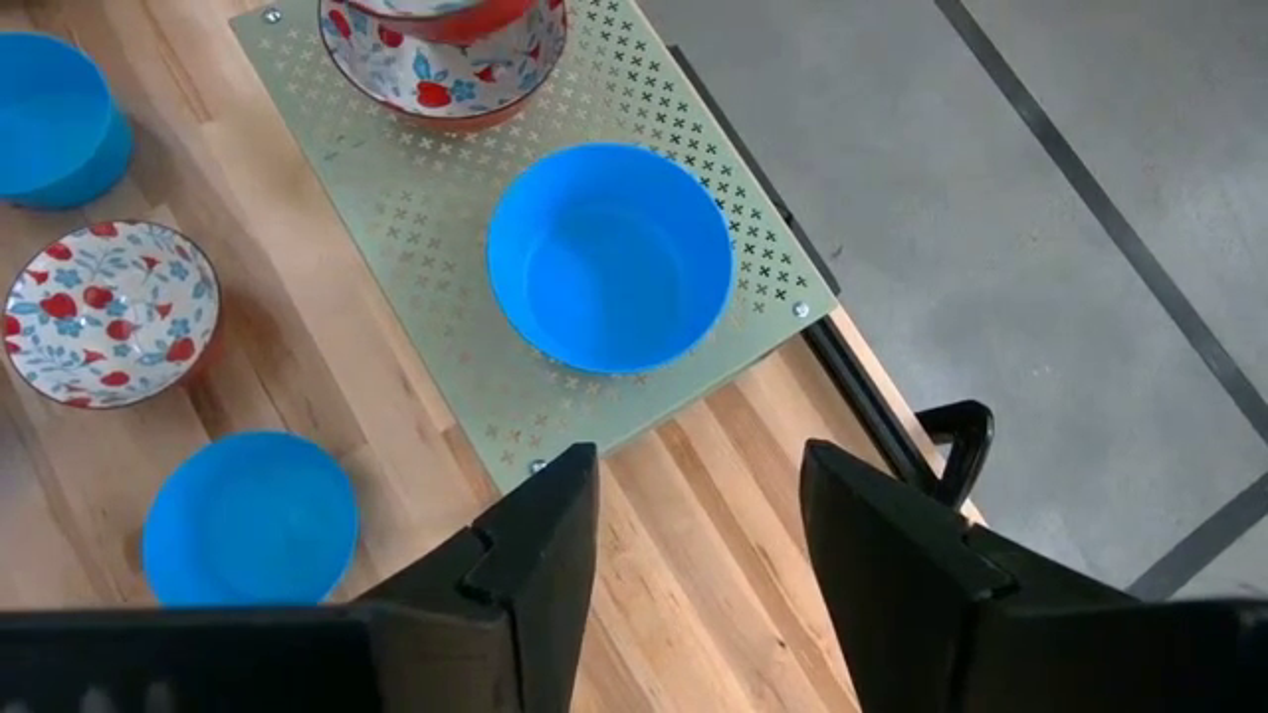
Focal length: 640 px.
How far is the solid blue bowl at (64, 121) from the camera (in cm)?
43.7
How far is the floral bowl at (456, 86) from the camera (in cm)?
29.9
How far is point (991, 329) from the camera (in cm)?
153.1
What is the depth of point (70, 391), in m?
0.384
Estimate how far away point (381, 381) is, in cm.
45.9
